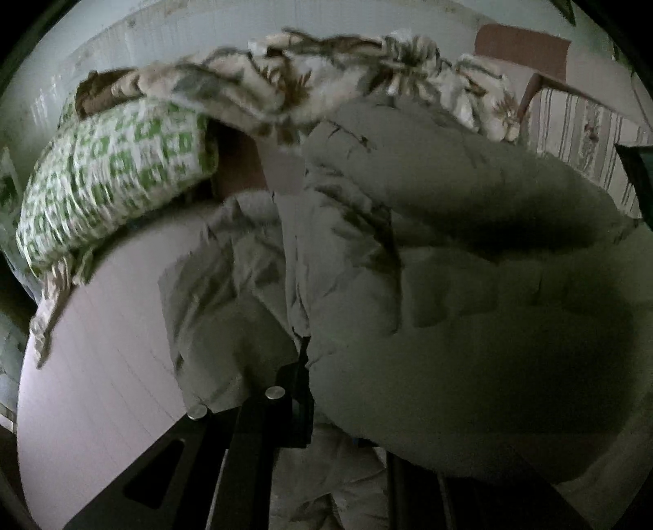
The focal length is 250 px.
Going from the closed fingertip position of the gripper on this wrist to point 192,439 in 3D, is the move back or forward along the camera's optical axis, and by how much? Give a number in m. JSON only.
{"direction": "back", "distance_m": 0.079}

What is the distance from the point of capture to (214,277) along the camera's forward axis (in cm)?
19.1

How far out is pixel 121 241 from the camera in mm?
342

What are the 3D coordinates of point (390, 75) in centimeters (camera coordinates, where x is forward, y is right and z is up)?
(38.4, 13.7, 42.8)

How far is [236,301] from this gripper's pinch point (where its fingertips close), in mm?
86

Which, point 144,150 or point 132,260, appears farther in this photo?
point 132,260

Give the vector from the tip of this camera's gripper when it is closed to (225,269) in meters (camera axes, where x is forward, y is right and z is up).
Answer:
(0.069, -0.085, 0.042)

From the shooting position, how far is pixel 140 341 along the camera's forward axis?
0.219 m

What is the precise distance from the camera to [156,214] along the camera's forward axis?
382mm

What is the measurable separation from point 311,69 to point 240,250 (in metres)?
0.417

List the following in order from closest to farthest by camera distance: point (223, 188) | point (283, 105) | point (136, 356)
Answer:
point (136, 356) → point (283, 105) → point (223, 188)

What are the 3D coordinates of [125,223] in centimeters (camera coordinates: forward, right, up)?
(31.9, -34.5, 9.5)

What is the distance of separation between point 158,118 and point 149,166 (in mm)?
73

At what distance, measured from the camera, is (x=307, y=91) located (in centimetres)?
36.5

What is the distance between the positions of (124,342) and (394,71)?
0.674 metres

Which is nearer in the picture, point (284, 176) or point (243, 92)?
point (243, 92)

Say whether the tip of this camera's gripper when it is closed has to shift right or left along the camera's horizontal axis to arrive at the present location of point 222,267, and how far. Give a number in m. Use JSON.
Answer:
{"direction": "left", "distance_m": 0.087}

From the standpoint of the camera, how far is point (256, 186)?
1.334ft

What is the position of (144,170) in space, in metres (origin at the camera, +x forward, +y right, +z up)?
(0.255, -0.252, 0.150)

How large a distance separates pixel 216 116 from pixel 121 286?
28.7 centimetres

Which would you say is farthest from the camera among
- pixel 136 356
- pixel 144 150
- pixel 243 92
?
pixel 243 92

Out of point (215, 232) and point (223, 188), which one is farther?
point (223, 188)

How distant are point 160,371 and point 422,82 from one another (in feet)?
2.273

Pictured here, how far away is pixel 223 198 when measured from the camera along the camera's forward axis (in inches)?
16.39

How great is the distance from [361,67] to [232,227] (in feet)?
1.424

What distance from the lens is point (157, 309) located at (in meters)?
0.252

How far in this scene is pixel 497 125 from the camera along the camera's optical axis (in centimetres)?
44.3
